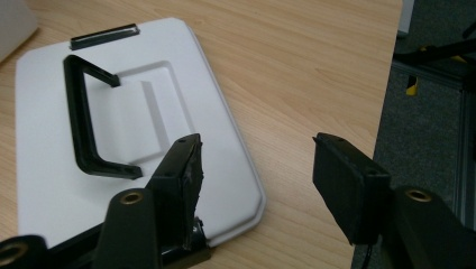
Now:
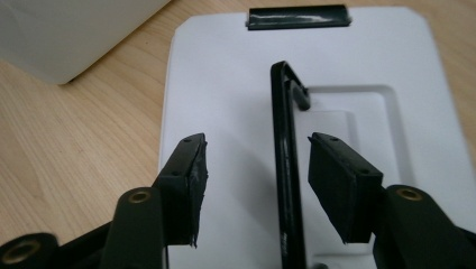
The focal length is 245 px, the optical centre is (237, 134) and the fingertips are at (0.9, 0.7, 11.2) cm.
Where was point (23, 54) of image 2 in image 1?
out of view
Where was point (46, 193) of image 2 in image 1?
out of view
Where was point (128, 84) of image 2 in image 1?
out of view
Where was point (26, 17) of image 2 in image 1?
out of view
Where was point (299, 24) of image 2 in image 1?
[105, 39]
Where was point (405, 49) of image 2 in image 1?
[174, 39]
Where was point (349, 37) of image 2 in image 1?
[139, 40]
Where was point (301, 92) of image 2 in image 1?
[103, 74]
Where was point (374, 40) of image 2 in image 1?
[155, 38]
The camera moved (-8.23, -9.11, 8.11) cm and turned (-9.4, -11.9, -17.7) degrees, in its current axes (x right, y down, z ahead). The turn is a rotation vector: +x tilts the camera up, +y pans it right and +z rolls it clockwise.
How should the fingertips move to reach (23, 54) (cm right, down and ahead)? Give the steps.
Same point in image 1: out of view, so can't triangulate
Depth by eye ≈ 14.5 cm
Right of the camera = (x − centre x) × depth ÷ focal length = (23 − 237) × 14.5 ÷ 245 = -12.7 cm
Down from the camera = (y − centre y) × depth ÷ focal length = (54 − 134) × 14.5 ÷ 245 = -4.7 cm
From the fingertips = (right, down, depth) − fingertips = (-12.7, -4.7, 14.5) − (0.9, 0.7, 11.2) = (-13.6, -5.4, 3.3) cm
Between the fingers? no
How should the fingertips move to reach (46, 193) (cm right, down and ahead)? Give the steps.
Same point in image 1: out of view, so can't triangulate
Depth by eye ≈ 16.4 cm
Right of the camera = (x − centre x) × depth ÷ focal length = (46 − 237) × 16.4 ÷ 245 = -12.8 cm
Down from the camera = (y − centre y) × depth ÷ focal length = (193 − 134) × 16.4 ÷ 245 = 3.9 cm
From the fingertips = (right, down, depth) − fingertips = (-12.8, 3.9, 16.4) − (0.9, 0.7, 11.2) = (-13.7, 3.2, 5.2) cm
Between the fingers? no
